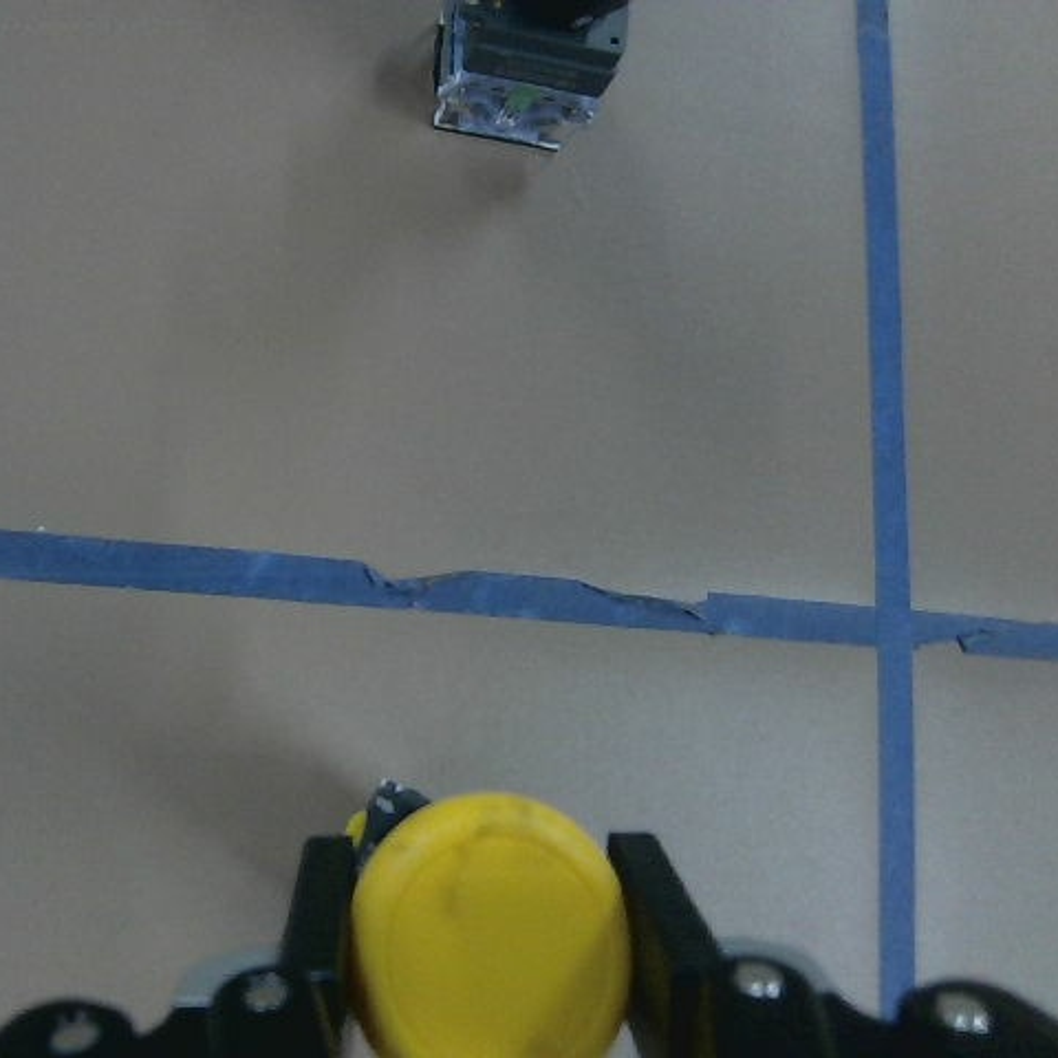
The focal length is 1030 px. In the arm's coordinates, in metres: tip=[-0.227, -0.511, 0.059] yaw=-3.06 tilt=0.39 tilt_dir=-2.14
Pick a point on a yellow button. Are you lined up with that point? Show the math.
Yellow button: pixel (486, 935)
Where the gripper would land: (478, 898)
Offset right in the image ≈ -0.005 m
Offset up in the image ≈ -0.002 m
Image right, in the arm's axes = (cos(yaw), sin(yaw)) = (cos(-3.06), sin(-3.06)) = (-0.997, -0.082)
Image up, in the arm's axes = (-sin(yaw), cos(yaw)) = (0.082, -0.997)
Move = offset right × image right + offset up × image up = -0.005 × (-0.997, -0.082) + (-0.002) × (0.082, -0.997) = (0.005, 0.002) m
Target = tip + move = (-0.227, -0.511) + (0.005, 0.002) = (-0.222, -0.509) m
Length of the move = √(0.005² + 0.002²) = 0.005 m
Lined up (within 0.02 m)? 0.005 < 0.02, so yes
